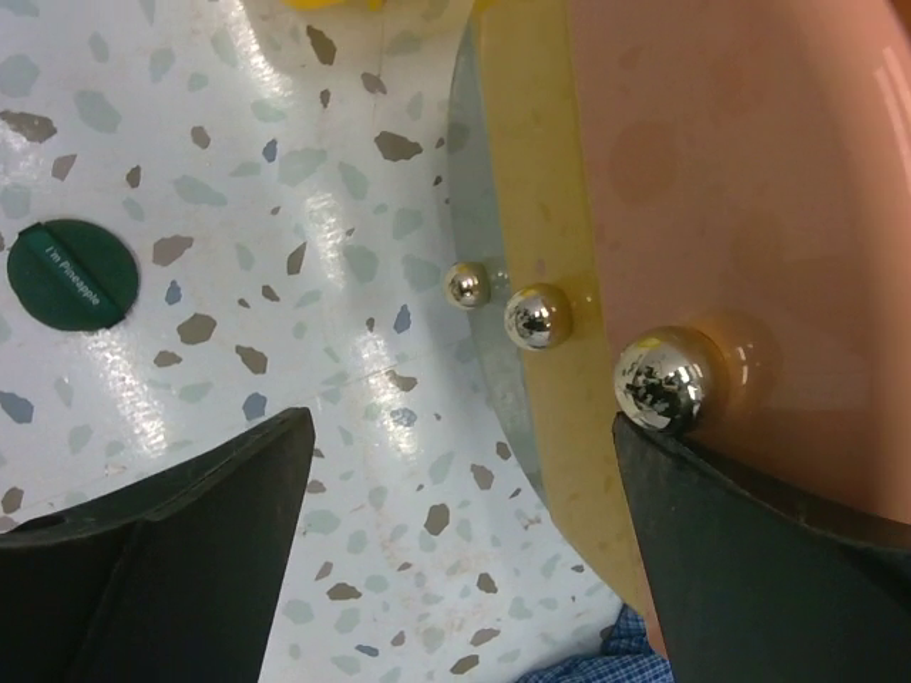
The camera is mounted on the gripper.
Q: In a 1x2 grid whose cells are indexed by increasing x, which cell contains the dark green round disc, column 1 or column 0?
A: column 0
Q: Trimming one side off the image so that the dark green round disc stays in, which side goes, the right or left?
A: right
